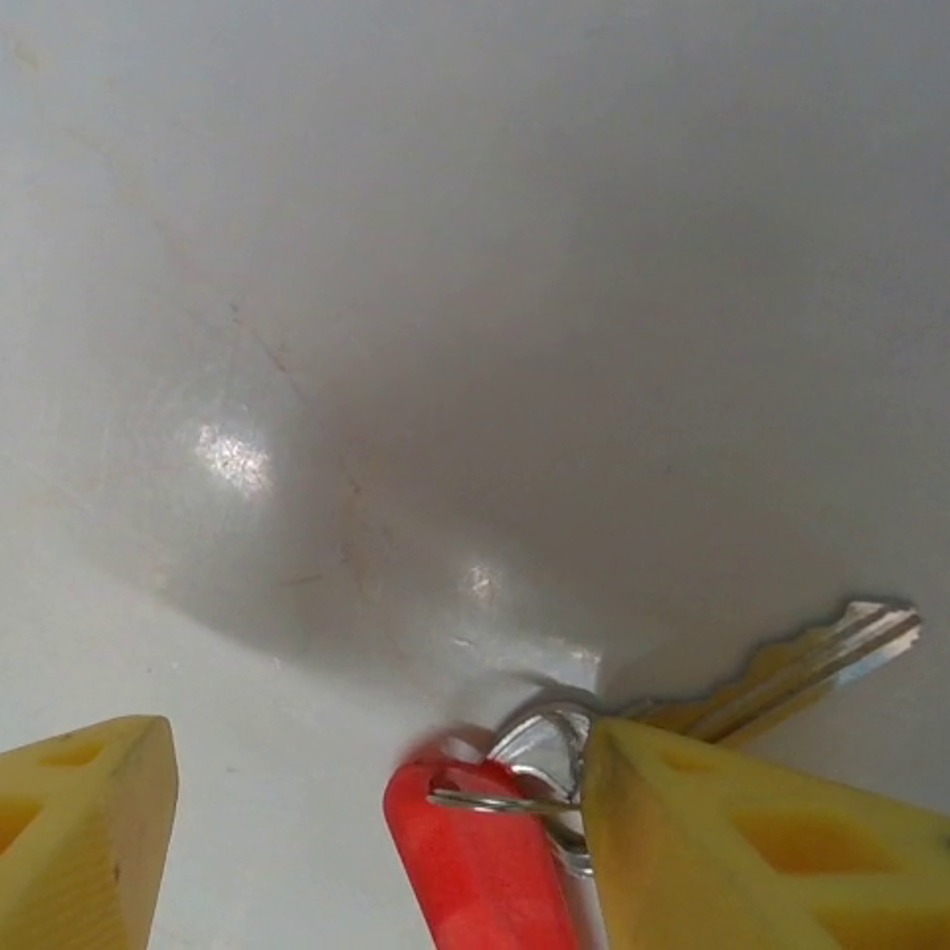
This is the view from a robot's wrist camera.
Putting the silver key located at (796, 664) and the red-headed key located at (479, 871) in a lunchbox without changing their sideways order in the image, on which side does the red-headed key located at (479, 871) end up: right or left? left
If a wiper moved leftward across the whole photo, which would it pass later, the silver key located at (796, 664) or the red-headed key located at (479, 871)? the red-headed key
